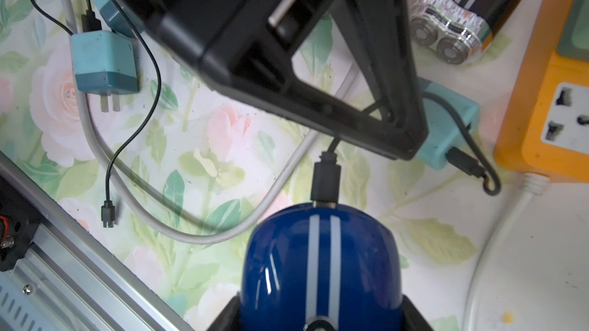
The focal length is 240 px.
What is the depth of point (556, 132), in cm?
14.1
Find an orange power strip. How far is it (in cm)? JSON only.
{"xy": [528, 151], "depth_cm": 14.2}
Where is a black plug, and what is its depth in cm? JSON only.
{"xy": [107, 209], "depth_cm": 21.9}
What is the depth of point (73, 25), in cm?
23.3
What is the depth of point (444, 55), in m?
0.170
